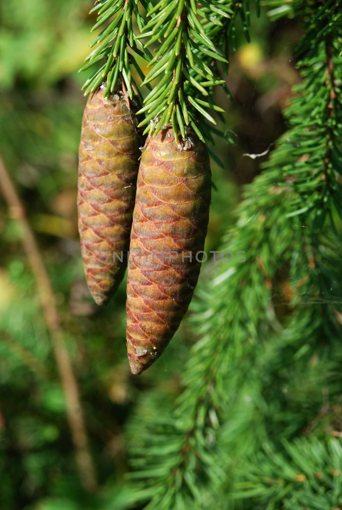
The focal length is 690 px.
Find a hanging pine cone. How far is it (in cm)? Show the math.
Location: (169, 236)
Edges: (140, 371), (192, 132)
Size in the image = √((192 − 140)² + (371 − 132)²) = 245 px
Real size ≈ 11.3 cm
Depth = focal length × real size / size in the image = 690 × 11.3 / 245 = 31.8 cm
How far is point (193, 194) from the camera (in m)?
0.32
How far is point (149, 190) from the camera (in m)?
0.32
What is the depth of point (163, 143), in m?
0.31
